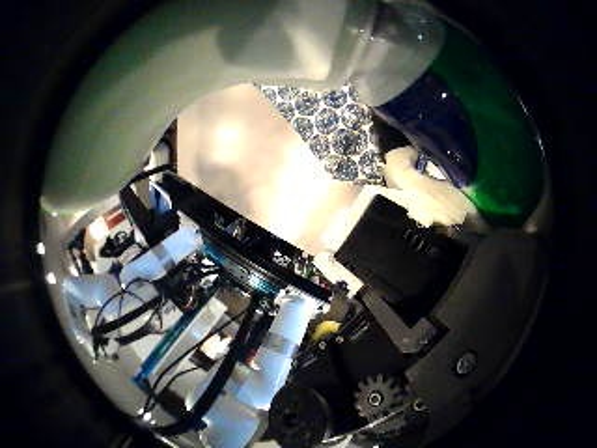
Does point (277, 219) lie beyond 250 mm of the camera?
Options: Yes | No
Yes
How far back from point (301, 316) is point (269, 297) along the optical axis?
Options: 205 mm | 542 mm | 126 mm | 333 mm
126 mm
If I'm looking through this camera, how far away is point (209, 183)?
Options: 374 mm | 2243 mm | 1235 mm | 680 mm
374 mm
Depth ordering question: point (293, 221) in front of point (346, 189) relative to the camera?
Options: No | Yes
No
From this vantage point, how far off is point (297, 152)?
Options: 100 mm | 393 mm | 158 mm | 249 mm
249 mm
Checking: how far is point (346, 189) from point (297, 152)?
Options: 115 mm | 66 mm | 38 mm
115 mm
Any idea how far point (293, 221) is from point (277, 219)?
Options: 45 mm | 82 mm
45 mm
